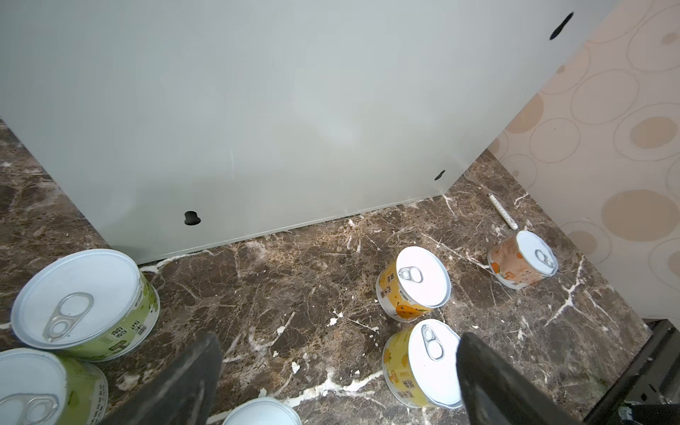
### How far is the green can near (86, 309) in front of your fingers, counting only the direction they point? Roughly is fine.
76mm

### fingertips—the yellow can near (414, 282) distance? Roughly is fine.
219mm

### Distance from the jaw tips to the orange can near (522, 261) along the approach axis? Roughly is fine.
238mm

